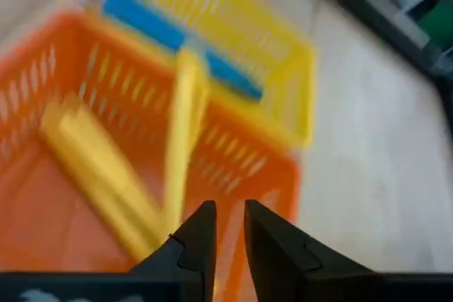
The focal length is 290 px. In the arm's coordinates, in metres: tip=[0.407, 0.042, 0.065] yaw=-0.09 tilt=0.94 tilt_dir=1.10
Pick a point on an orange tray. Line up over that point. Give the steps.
Orange tray: at (2, 209)
Where the gripper would land: (161, 247)
Error right in the image ≈ -0.082 m
Error up in the image ≈ 0.010 m
Image right, in the arm's axes = (cos(yaw), sin(yaw)) = (cos(-0.09), sin(-0.09)) = (0.996, -0.090)
Image up, in the arm's axes = (-sin(yaw), cos(yaw)) = (0.090, 0.996)
Move = error right × image right + error up × image up = -0.082 × (0.996, -0.090) + 0.010 × (0.090, 0.996) = (-0.081, 0.017) m
Target = tip + move = (0.407, 0.042) + (-0.081, 0.017) = (0.326, 0.059) m
Distance to move = √((-0.081)² + 0.017²) = 0.083 m
Lined up already (within 0.02 m)? 0.083 ≥ 0.02, so no
